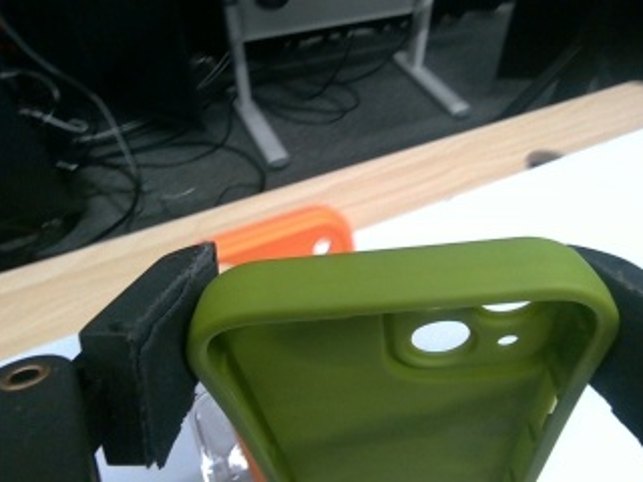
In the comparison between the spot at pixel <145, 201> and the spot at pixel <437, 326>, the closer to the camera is the spot at pixel <437, 326>.
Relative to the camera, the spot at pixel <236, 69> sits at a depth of 1.5 metres.
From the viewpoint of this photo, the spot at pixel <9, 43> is 1.3 metres away.
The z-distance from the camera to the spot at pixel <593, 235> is 0.4 metres.
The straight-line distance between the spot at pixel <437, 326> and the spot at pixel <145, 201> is 1.3 metres.
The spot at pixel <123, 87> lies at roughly 1.5 metres from the camera.
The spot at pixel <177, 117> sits 1.5 metres from the camera.
